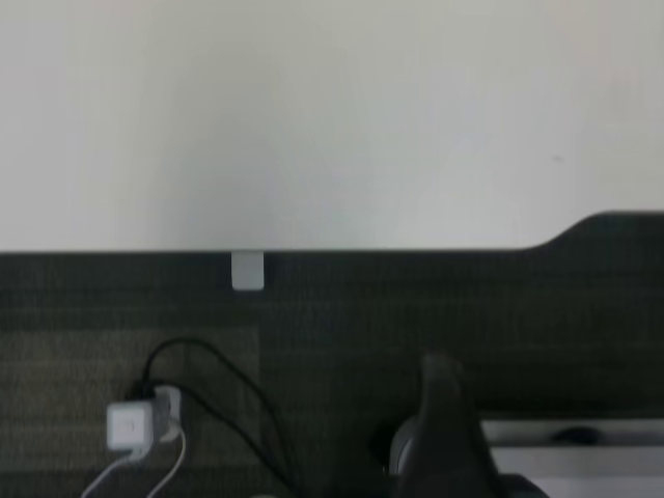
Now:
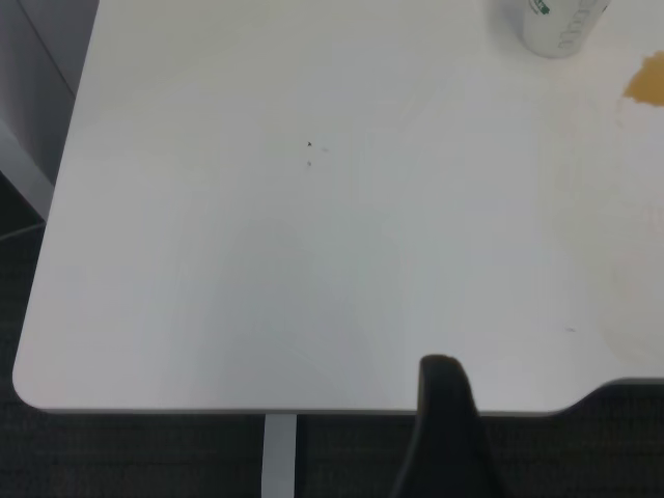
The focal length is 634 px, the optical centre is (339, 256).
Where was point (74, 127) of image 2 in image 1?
out of view
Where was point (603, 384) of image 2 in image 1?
[585, 217]
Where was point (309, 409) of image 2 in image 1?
[273, 249]
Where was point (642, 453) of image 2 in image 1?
[601, 240]
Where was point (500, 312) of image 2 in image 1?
[484, 140]
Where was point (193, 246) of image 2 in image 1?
[126, 57]
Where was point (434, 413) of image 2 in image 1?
on the gripper
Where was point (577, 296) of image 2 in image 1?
[570, 119]
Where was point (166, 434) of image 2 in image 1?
hidden
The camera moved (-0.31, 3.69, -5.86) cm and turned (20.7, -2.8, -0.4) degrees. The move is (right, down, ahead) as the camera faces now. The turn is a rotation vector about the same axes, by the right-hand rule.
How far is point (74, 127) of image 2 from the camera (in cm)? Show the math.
Same point in image 1: out of view, so can't triangulate
Depth ≈ 58.9 cm
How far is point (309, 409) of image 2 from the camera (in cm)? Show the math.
Same point in image 1: (273, 249)
Lens distortion: small
With the camera's turn undone = (273, 249) rotated by (-20.7, 2.8, 0.4) degrees = (301, 487)
Disparity in y = 487 - 409 = 78 px
Pixels from centre = 487 - 256 = 231 px
Depth = (focal length × move down - pixels from centre × move ahead) / disparity = (634 × 3.69 - 231 × (-5.86)) / 78 = (2339.46 - (-1353.66)) / 78 = 3693.12 / 78 = 47.3 cm
